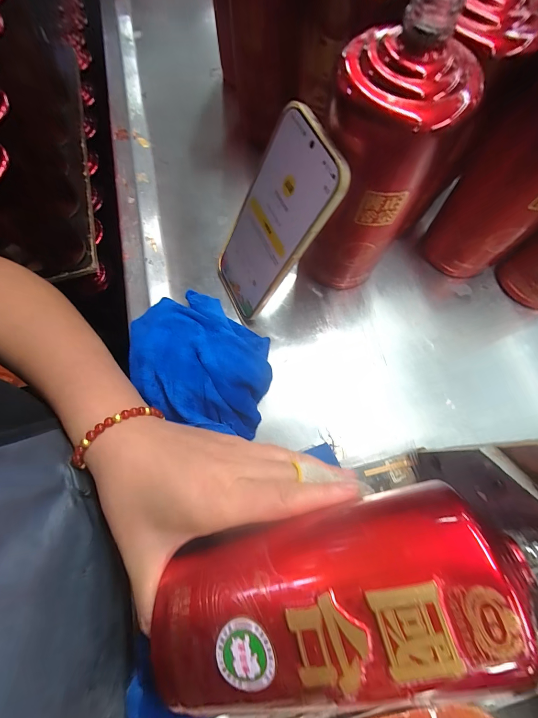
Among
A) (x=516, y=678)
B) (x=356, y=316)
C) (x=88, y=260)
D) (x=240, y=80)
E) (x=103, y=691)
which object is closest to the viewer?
(x=516, y=678)

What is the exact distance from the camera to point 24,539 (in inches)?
6.13

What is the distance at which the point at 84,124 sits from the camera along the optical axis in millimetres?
624

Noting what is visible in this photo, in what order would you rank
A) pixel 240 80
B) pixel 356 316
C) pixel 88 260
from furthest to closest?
pixel 88 260 → pixel 240 80 → pixel 356 316

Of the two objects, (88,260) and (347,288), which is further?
(88,260)

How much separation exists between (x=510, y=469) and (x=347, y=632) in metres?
0.120

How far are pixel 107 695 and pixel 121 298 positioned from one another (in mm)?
567

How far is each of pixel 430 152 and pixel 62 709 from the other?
1.191ft

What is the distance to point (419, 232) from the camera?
0.335m

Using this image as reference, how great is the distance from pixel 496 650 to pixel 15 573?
0.694ft

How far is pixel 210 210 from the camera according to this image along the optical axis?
347 mm

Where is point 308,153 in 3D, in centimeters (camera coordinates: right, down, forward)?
(2.5, -13.2, 19.6)

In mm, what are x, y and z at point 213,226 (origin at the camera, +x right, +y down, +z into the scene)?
(-62, -148, 339)

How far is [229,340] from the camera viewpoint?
26.5 centimetres

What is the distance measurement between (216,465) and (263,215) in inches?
7.55

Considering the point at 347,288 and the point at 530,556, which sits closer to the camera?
the point at 530,556

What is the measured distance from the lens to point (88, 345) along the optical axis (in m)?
0.241

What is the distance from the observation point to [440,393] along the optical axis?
284mm

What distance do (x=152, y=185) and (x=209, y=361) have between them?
0.800 ft

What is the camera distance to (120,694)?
0.192 metres

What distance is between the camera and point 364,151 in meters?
0.181

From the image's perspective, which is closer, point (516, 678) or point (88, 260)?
point (516, 678)

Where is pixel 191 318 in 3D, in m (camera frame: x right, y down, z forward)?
(-0.069, -0.036, 0.270)
